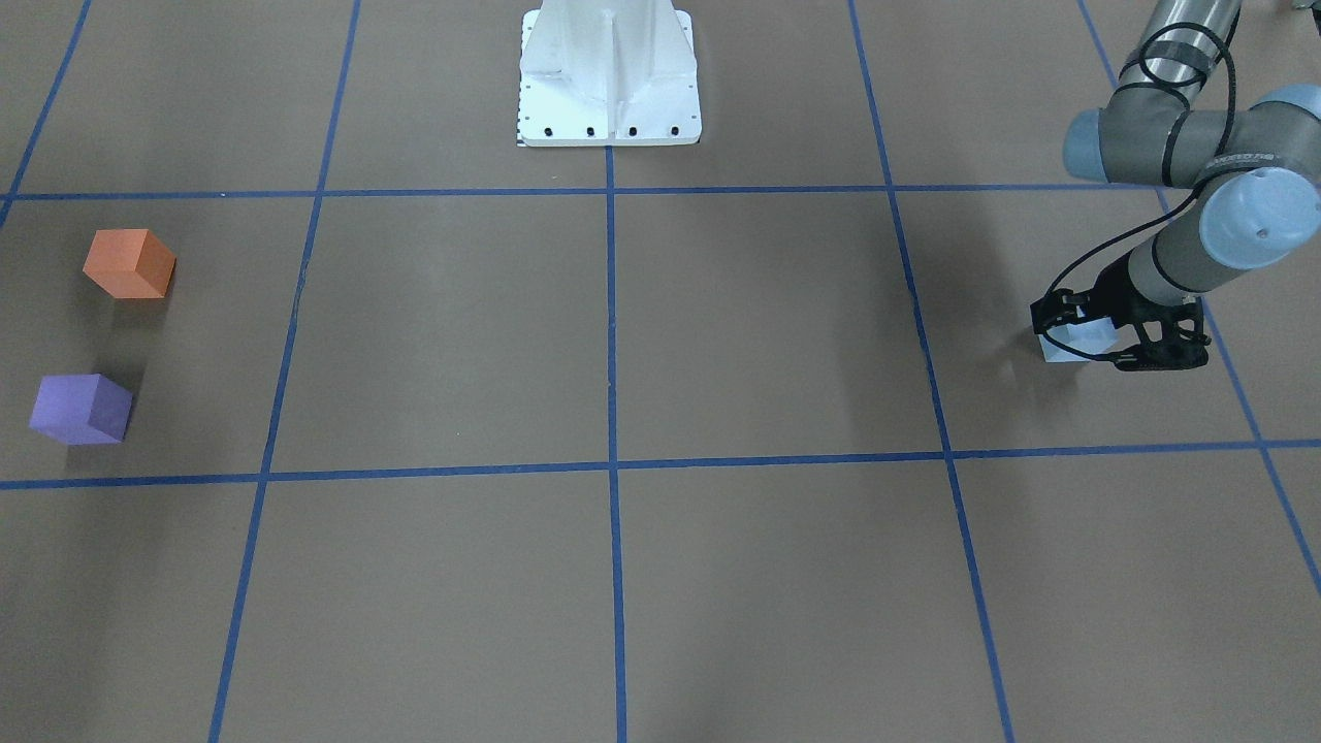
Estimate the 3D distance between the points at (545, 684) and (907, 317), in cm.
62.9
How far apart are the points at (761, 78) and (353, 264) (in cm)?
66.5
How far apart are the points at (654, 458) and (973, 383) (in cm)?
41.7
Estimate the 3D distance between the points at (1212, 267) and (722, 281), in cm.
51.5
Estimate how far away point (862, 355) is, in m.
0.913
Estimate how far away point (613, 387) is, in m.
0.878
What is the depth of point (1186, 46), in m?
0.724
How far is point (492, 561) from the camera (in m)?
0.783
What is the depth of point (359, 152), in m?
1.008
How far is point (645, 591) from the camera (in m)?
0.777
